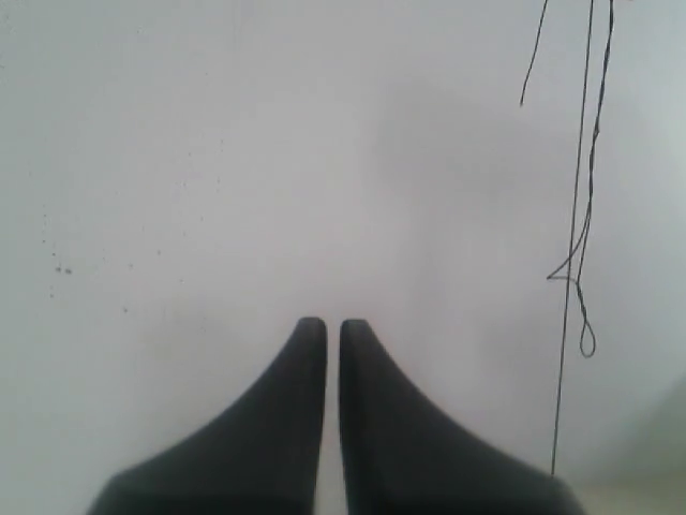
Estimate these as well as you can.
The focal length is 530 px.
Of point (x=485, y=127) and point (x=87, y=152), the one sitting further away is point (x=485, y=127).
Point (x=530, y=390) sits 759mm from the camera.
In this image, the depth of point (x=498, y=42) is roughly 617mm.
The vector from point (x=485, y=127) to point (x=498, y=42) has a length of 97mm.
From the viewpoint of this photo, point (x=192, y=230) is 560mm away.
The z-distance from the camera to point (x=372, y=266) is 624mm.
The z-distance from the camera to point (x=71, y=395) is 548mm.
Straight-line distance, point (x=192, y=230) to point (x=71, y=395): 208mm.
